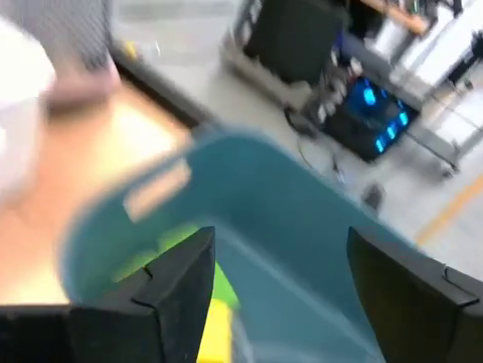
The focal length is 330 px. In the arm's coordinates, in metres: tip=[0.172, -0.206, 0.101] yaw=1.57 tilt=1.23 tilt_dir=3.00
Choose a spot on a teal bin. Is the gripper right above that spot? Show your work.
Teal bin: at (282, 217)
Spot straight below the gripper: (193, 358)
Gap right in the picture ≈ 0.036 m
Gap up in the picture ≈ 0.076 m
Picture right, in the arm's axes = (cos(yaw), sin(yaw)) = (cos(1.57), sin(1.57)) = (0.001, 1.000)
Picture up, in the arm's axes = (-sin(yaw), cos(yaw)) = (-1.000, 0.001)
Move = gap right × picture right + gap up × picture up = 0.036 × (0.001, 1.000) + 0.076 × (-1.000, 0.001) = (-0.076, 0.036) m
Goal = tip + move = (0.172, -0.206) + (-0.076, 0.036) = (0.096, -0.170) m
Length of the move = √((-0.076)² + 0.036²) = 0.084 m
Lined up (within 0.02 m)? 0.084 ≥ 0.02, so no
